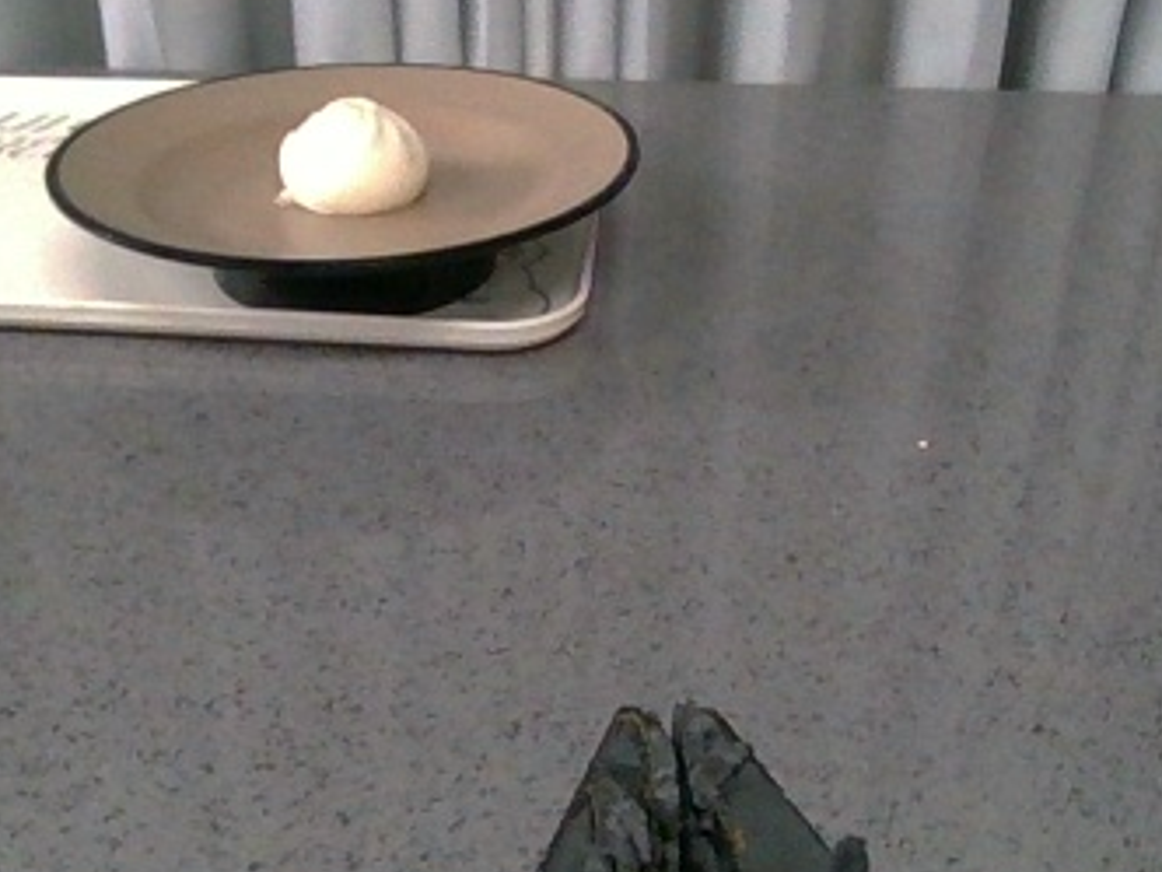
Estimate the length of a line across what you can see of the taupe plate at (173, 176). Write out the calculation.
Physical size ≈ 21.7 cm
Edge pixels: (47, 173), (631, 173)
Apparent size = 631 - 47 = 584 px
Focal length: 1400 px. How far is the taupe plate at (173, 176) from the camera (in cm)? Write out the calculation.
Distance = focal length · physical size / apparent size = 1400 · 21.7 / 584 = 52.0 cm
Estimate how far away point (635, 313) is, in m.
0.53
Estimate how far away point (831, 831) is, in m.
0.31
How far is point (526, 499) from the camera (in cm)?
42.3
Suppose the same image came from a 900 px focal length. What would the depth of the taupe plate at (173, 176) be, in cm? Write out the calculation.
Distance = focal length · physical size / apparent size = 900 · 21.7 / 584 = 33.4 cm
